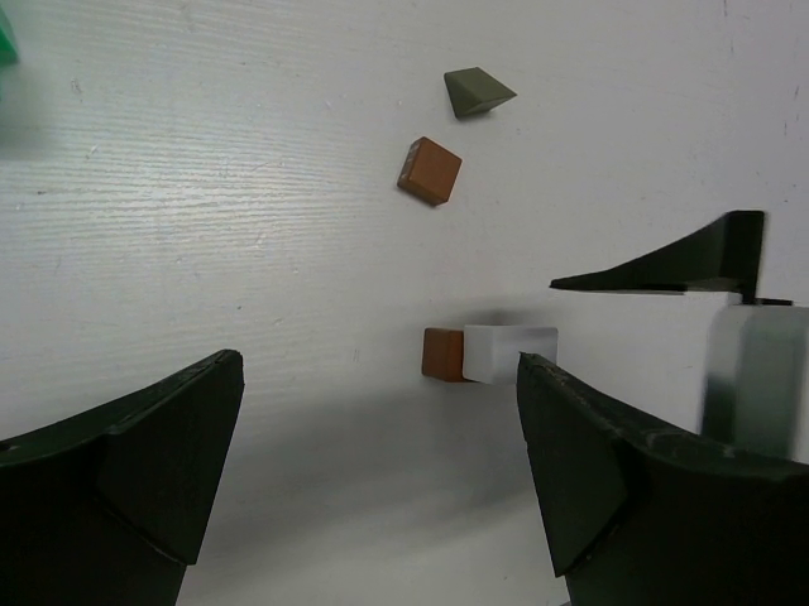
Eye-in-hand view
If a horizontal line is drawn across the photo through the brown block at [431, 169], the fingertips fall below it.
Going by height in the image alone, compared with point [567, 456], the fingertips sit higher.
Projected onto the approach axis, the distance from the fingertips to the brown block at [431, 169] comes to 17 centimeters.
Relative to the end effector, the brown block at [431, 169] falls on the right.
